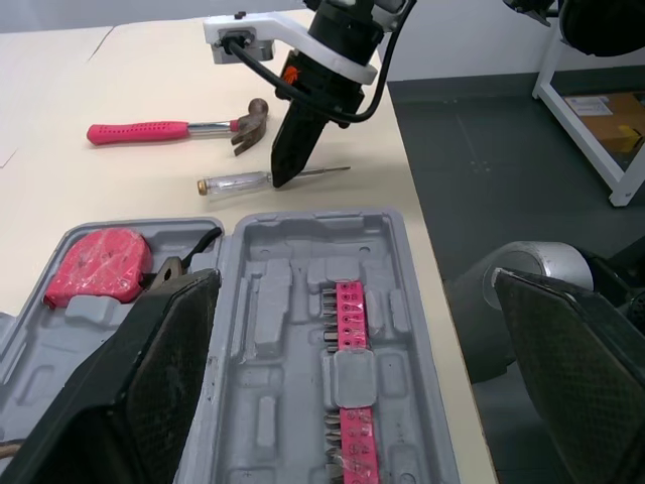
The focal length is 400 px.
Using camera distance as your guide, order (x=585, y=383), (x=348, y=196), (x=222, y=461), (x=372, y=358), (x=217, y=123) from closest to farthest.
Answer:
(x=585, y=383)
(x=222, y=461)
(x=372, y=358)
(x=348, y=196)
(x=217, y=123)

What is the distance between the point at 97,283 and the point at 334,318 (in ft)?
0.51

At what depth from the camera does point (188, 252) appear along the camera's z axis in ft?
0.93

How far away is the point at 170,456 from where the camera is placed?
6.9cm

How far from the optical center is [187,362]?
0.250ft

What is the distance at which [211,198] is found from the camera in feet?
1.08

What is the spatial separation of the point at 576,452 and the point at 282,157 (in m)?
0.27

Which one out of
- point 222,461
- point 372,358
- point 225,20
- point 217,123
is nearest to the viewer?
point 222,461

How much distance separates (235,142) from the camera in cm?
36.3

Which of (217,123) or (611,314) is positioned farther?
(217,123)

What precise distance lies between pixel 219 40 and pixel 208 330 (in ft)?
0.72

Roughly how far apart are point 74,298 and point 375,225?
0.20 metres

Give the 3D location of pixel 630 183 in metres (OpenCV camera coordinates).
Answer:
(0.898, -0.187, 1.153)

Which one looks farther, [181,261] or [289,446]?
[181,261]

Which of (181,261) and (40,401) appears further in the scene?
(181,261)

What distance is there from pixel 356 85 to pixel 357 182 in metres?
0.08

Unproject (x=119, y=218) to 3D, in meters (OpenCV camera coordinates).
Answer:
(-0.167, -0.023, 0.321)

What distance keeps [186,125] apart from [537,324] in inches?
14.75

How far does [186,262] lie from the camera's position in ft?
0.90

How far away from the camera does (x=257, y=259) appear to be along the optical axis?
0.894 feet

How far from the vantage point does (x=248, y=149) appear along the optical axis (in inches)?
14.60

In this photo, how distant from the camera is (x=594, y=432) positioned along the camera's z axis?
6.6cm

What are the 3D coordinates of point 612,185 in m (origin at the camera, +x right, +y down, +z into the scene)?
(0.897, -0.193, 1.225)
